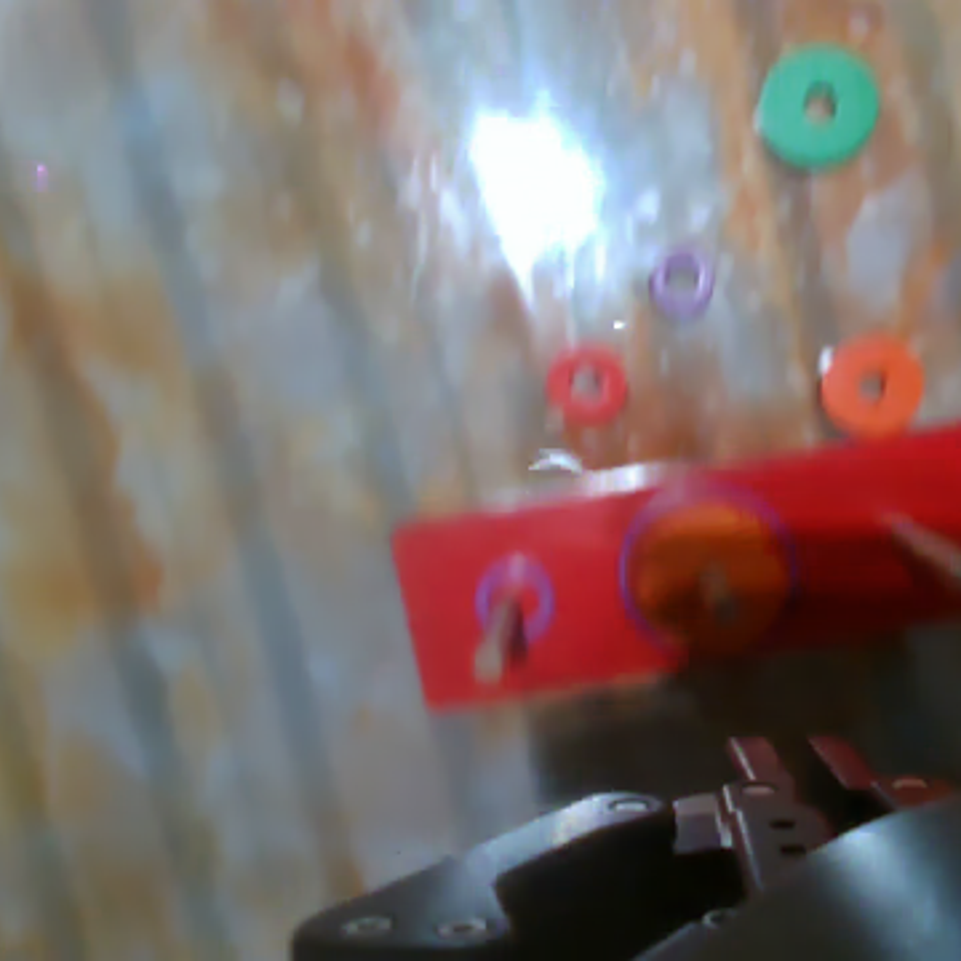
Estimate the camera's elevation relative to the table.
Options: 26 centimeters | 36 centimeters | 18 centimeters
36 centimeters
